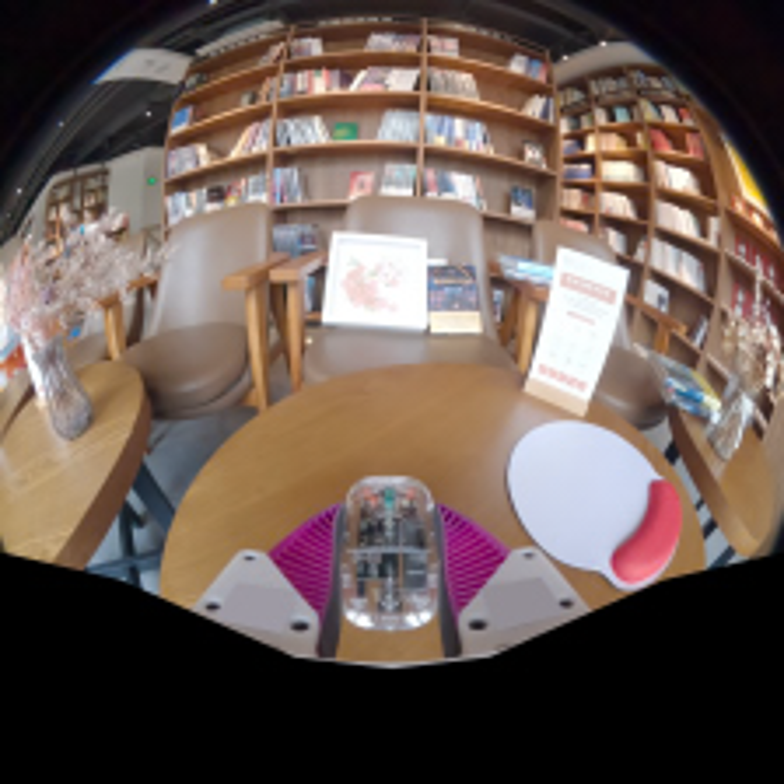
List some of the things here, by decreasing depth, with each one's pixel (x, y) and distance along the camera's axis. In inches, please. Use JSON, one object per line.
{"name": "dark book", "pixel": [523, 201], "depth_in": 62.4}
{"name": "brown leather chair", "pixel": [453, 232], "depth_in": 34.9}
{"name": "dark book", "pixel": [453, 292], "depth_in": 33.8}
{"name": "white framed picture", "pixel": [379, 281], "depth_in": 33.8}
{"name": "brown leather chair", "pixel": [204, 348], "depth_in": 28.7}
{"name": "brown leather chair", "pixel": [628, 386], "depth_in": 26.8}
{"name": "white sign", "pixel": [586, 292], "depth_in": 13.0}

